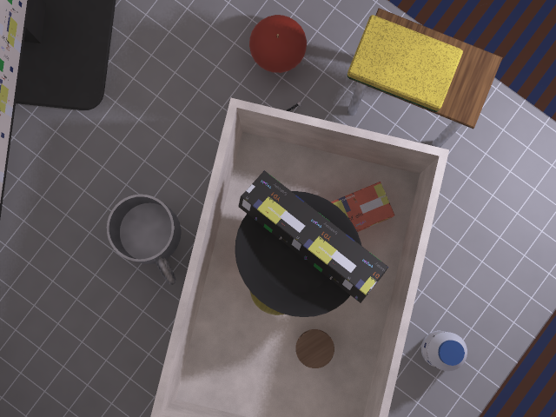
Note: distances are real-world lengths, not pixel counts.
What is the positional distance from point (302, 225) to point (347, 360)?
0.233 m

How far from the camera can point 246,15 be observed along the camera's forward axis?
1345 mm

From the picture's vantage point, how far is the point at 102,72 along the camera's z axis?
1329mm

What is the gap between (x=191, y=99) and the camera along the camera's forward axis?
1335mm

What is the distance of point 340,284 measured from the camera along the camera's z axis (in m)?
1.166

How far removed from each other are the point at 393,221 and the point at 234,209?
209 mm

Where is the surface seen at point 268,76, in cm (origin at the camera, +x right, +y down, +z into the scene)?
(-1.3, -17.7, 133.7)

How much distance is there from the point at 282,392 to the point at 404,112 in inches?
15.81

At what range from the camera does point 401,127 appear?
1330 millimetres

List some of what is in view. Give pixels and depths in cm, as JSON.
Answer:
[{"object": "mug", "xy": [145, 232], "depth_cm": 131.5}, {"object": "box", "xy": [312, 236], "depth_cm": 115.7}]

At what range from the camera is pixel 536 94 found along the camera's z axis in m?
2.214

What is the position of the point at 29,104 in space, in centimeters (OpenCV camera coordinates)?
(-33.1, -13.8, 133.2)

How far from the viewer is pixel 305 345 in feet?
4.203

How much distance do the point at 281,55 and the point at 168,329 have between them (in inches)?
15.14

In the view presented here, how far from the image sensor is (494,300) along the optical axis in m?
1.308
